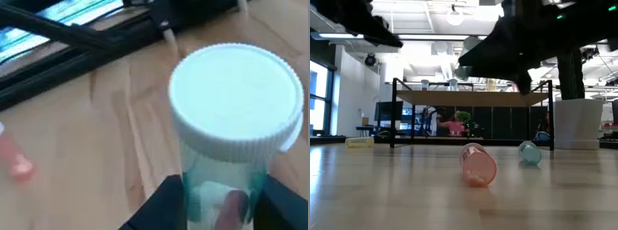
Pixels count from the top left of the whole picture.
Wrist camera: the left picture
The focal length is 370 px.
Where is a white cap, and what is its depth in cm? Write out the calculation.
Position in the image: (235, 101)
Endpoints: (169, 102), (303, 102)
Apparent size = 303 − 169 = 134 px
Actual size ≈ 2.3 cm
Distance from the camera = focal length × actual size / apparent size = 370 × 2.3 / 134 = 6.4 cm
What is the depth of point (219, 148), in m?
0.063
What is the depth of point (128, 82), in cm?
44.8
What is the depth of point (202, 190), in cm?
8.1
